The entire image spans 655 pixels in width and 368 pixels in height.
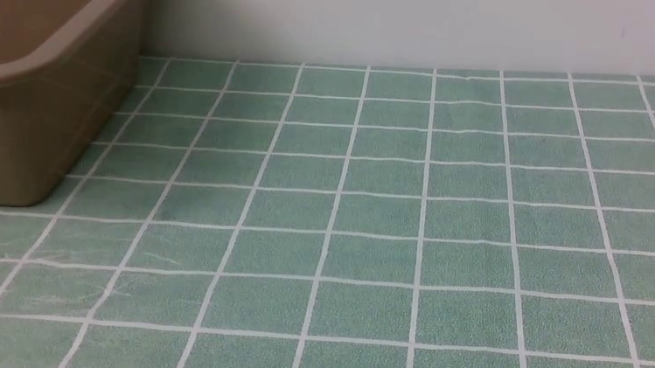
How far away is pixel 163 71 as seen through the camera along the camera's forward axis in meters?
0.587

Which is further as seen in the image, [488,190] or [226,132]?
[226,132]

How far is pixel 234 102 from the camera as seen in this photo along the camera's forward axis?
0.542 m

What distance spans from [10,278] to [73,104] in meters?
0.106

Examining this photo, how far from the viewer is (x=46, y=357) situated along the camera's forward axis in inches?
13.34

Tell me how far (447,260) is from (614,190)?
0.116m

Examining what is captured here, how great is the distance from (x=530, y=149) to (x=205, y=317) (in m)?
0.229

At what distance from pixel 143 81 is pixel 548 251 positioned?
1.045 feet

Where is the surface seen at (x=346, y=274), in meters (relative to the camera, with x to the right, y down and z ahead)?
(0.009, 0.044, 0.379)

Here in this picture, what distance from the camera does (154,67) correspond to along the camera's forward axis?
1.936ft

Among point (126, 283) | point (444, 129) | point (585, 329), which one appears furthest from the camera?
point (444, 129)

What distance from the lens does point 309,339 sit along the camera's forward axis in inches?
13.42

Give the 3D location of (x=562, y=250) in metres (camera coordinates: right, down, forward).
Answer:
(0.118, 0.033, 0.389)

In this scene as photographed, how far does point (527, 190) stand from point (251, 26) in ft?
0.827

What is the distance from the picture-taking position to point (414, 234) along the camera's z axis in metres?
0.404

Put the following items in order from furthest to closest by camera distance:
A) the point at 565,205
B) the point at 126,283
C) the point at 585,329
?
the point at 565,205 → the point at 126,283 → the point at 585,329

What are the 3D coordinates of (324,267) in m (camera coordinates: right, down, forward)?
(-0.002, 0.041, 0.384)

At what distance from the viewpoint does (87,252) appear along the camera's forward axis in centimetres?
40.2

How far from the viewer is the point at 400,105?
52.9cm

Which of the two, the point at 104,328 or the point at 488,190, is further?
the point at 488,190

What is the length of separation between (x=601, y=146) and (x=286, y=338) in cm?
24.4

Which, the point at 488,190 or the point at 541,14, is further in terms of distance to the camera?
the point at 541,14

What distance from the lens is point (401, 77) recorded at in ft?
1.859
